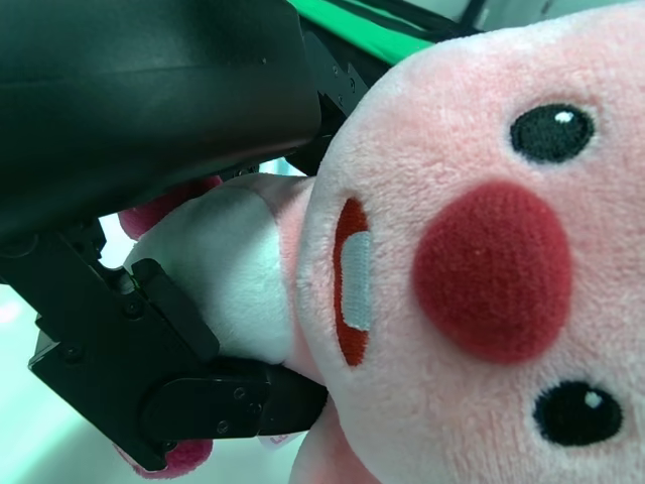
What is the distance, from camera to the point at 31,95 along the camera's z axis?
0.05m

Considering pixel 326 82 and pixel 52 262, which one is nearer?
pixel 52 262

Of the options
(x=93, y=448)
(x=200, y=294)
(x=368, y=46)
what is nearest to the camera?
(x=200, y=294)

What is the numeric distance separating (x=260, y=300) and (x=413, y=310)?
0.04 metres

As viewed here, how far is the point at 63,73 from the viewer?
0.175ft

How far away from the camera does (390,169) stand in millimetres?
69

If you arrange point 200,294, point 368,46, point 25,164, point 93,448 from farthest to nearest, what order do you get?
point 368,46 > point 93,448 > point 200,294 > point 25,164

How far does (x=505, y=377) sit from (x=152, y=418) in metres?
0.07

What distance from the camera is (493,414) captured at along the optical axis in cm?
6.0

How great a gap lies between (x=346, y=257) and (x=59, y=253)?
0.165 ft

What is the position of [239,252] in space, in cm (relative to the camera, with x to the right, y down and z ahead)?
(-1.9, 0.2, 8.7)

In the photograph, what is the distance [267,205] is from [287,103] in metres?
0.02

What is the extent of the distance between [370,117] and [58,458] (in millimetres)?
202

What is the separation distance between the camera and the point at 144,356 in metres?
0.08

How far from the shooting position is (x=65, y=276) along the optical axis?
7.0cm

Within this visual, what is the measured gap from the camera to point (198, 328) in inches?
3.35

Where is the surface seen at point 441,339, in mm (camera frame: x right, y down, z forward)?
(18, 16, 64)

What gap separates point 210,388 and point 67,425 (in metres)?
0.15

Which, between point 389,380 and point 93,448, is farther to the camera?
point 93,448

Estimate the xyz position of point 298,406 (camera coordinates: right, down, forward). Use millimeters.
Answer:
(-7, 41, 98)

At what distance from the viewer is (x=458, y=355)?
0.206ft

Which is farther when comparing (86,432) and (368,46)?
(368,46)

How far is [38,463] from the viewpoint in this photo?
172 millimetres
